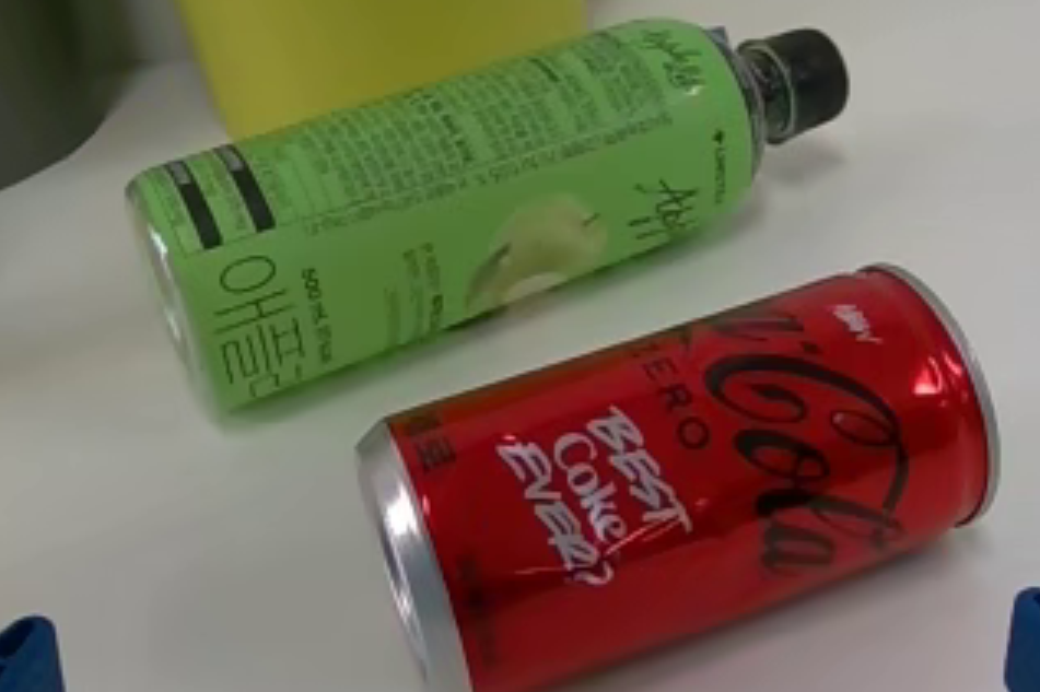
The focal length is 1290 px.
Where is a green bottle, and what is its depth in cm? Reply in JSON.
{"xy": [260, 270], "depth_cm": 30.2}
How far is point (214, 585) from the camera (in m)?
0.27
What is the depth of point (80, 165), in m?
0.53
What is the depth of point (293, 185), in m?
0.31
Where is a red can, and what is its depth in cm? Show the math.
Position in the image: (516, 539)
Edges: (392, 579), (983, 382)
Size in the image = √((983 - 392)² + (579 - 382)²) = 623 px
Actual size ≈ 10.6 cm
Depth = focal length × actual size / size in the image = 1290 × 10.6 / 623 = 21.9 cm
